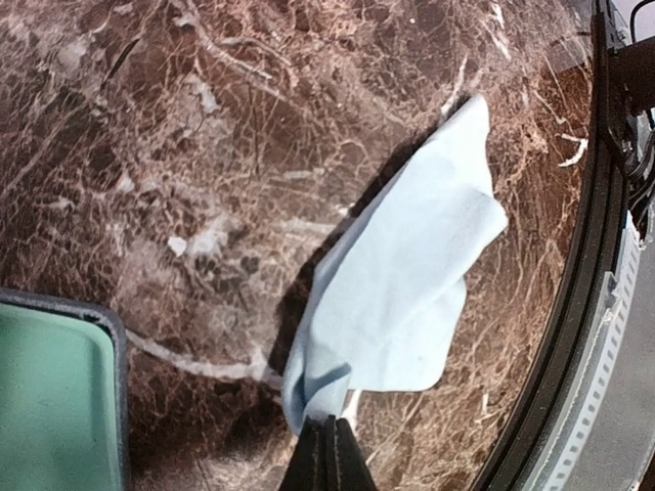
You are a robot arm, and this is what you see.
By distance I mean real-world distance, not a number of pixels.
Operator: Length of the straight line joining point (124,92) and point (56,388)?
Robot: Roughly 9.4 cm in a straight line.
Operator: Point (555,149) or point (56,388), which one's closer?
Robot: point (56,388)
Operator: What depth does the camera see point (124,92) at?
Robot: The camera is 9.2 cm from point (124,92).
